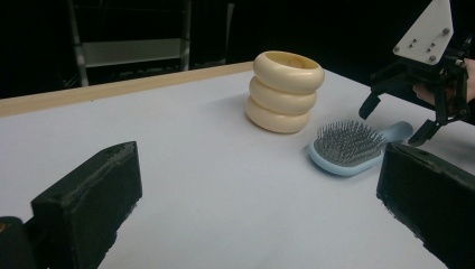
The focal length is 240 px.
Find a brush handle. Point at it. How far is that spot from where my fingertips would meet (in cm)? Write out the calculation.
Where the fingertips would meet: at (258, 150), depth ≈ 11.4 cm
Brush handle: at (398, 131), depth ≈ 37.0 cm
Forward = object depth − fingertip depth = 37.0 − 11.4 = 25.6 cm
Right of the fingertips ≈ 23.7 cm
Down from the fingertips ≈ -1.2 cm
Total distance = √(forward² + right² + down²) = √(25.6² + 23.7² + (-1.2)²) = 34.9 cm
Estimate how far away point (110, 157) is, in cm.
7.2
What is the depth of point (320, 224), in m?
0.24
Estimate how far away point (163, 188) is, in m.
0.24
